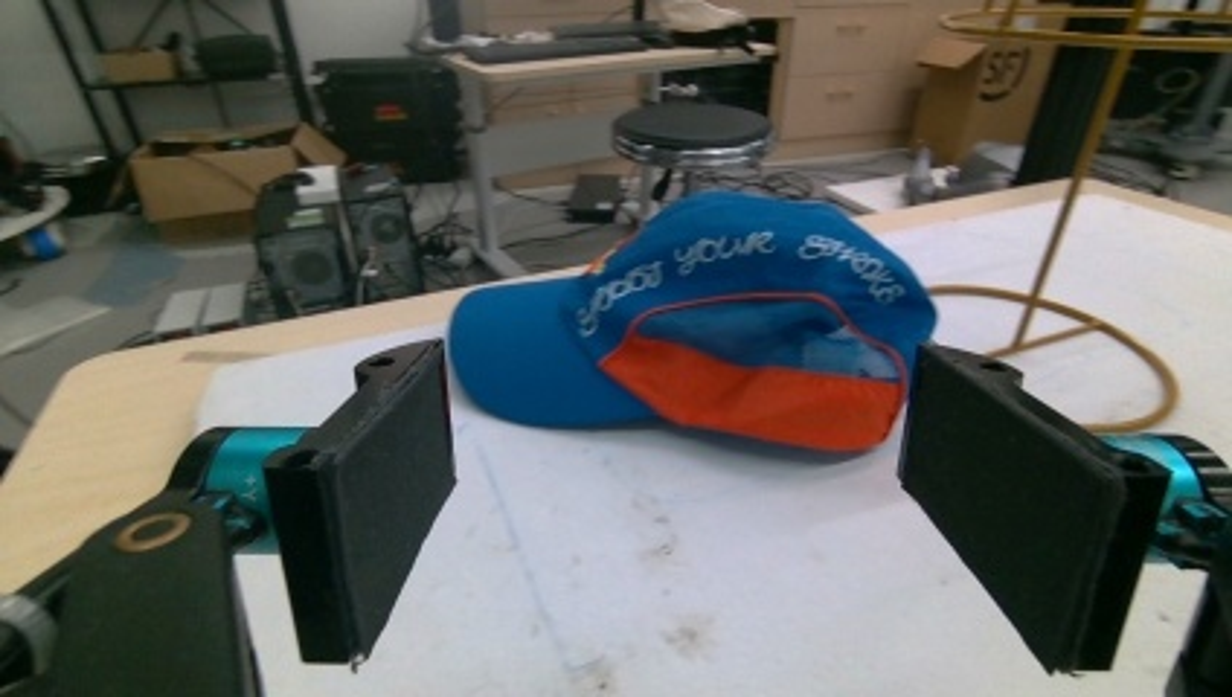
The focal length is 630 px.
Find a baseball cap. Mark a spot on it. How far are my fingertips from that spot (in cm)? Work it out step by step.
Where the fingertips would meet: pixel (670, 390), depth ≈ 11.4 cm
Baseball cap: pixel (684, 312), depth ≈ 31.5 cm
Ahead = object depth − fingertip depth = 31.5 − 11.4 = 20.1 cm
Right of the fingertips ≈ 2.4 cm
Down from the fingertips ≈ -2.5 cm
Total distance = √(ahead² + right² + down²) = √(20.1² + 2.4² + (-2.5)²) = 20.4 cm
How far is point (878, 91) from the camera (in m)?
2.984
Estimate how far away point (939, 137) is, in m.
2.862
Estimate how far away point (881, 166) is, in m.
2.898
